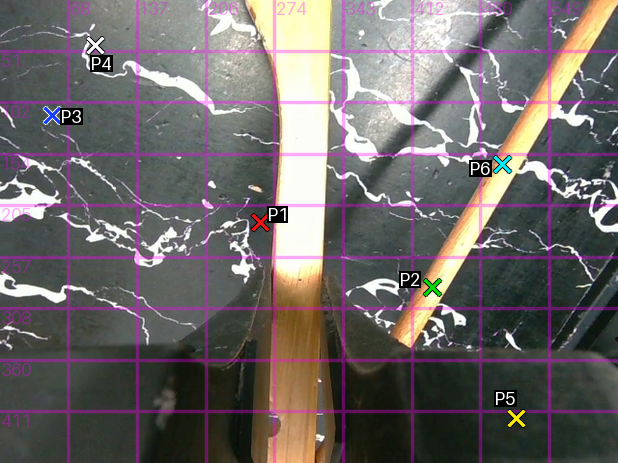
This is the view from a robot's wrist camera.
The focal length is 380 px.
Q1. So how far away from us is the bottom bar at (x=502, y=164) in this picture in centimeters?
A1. 13.7 centimetres.

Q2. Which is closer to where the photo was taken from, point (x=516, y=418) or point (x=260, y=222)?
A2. Point (x=516, y=418).

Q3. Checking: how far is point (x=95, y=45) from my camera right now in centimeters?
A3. 18.6 centimetres.

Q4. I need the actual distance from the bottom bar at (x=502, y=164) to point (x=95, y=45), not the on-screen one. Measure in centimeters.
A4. 19.5 centimetres.

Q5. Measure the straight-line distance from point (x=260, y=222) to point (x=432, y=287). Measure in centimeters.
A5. 10.9 centimetres.

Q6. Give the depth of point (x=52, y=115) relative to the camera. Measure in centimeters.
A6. 19.5 centimetres.

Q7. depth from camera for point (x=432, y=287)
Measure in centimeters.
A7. 14.6 centimetres.

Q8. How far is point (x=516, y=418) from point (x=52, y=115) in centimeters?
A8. 23.3 centimetres.

